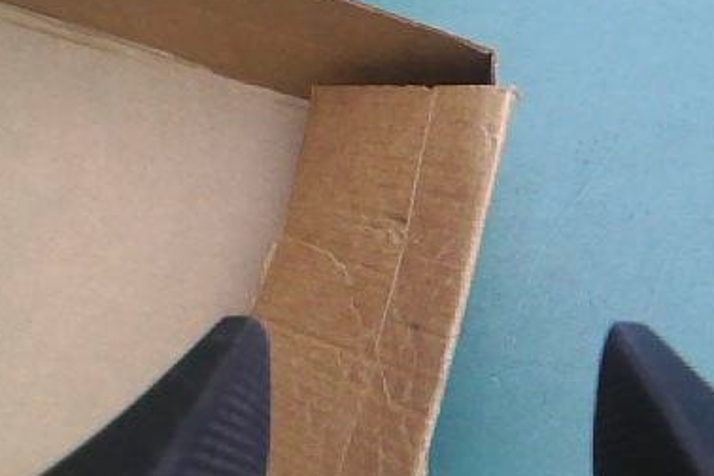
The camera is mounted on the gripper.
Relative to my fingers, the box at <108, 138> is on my left.
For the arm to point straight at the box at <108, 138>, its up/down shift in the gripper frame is 54 millimeters down.
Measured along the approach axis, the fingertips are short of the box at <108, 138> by 236 millimeters.
